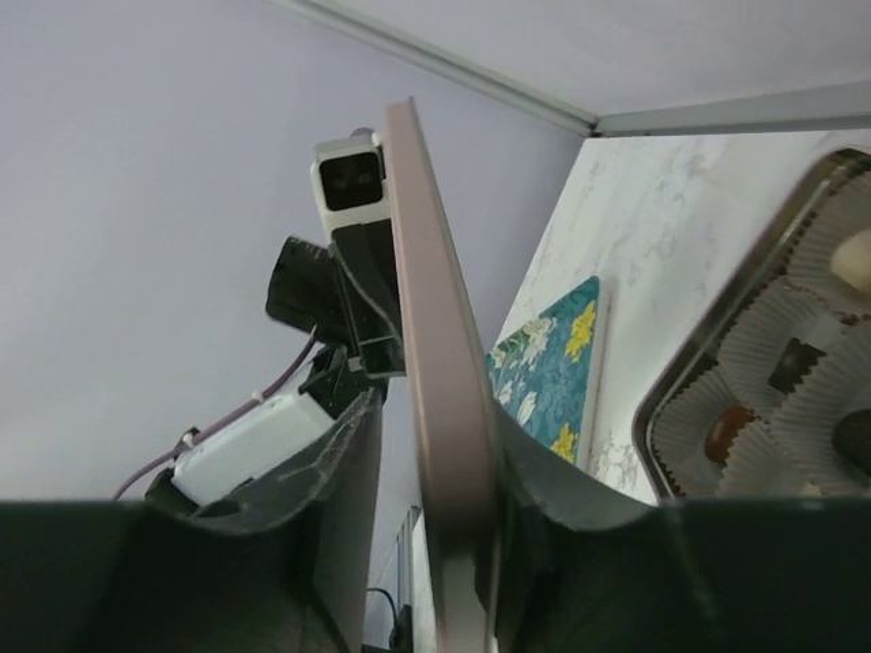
**Question:** teleop check: sideways distance from claw to the chocolate located at (736, 418)? Tell me briefly.
**Answer:** Estimate: 6.4 inches right.

**Question:** What is the distance between the camera and the chocolate located at (736, 418)? Tell me briefly.
**Answer:** Maybe 10.9 inches.

